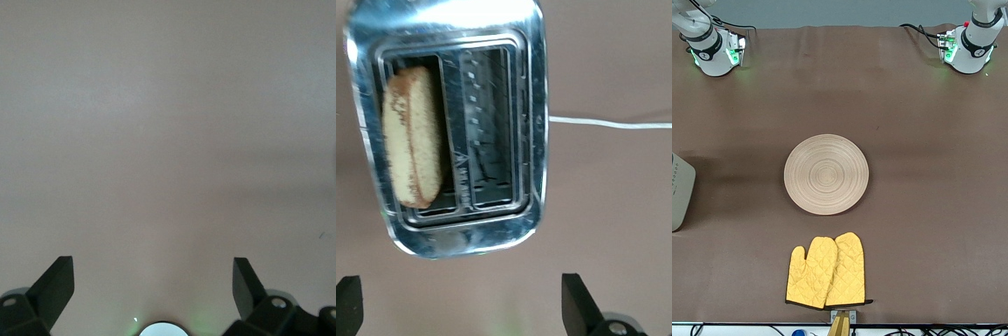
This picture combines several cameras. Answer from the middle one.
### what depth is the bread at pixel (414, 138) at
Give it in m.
0.241m

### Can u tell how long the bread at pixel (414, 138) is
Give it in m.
0.106m

